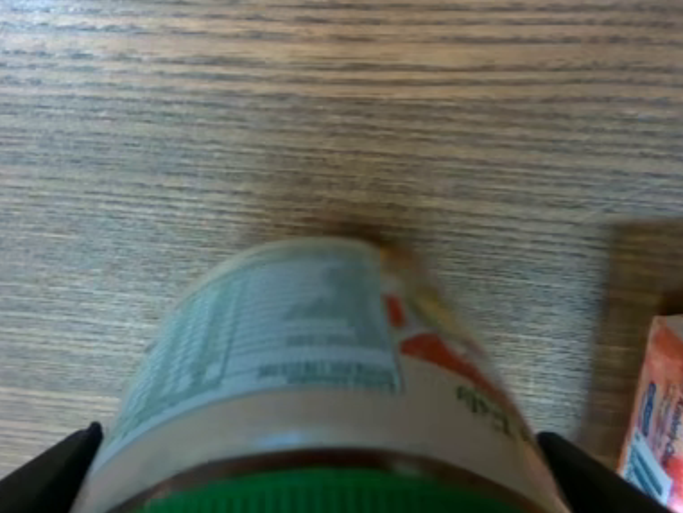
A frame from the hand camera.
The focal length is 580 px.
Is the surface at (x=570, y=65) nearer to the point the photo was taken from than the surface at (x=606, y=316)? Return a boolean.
true
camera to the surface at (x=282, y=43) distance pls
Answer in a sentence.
The range from the camera to the surface at (x=282, y=43) is 11.1 cm.
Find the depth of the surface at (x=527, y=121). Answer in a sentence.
The distance from the camera to the surface at (x=527, y=121) is 11.4 cm.
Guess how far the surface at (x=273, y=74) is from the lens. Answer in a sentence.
Relative to the camera, the surface at (x=273, y=74) sits at a depth of 11.4 cm.
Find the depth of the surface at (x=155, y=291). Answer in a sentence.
In camera coordinates, the surface at (x=155, y=291) has a depth of 13.9 cm.
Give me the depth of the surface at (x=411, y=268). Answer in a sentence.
As far as I can tell, the surface at (x=411, y=268) is 12.4 cm from the camera.
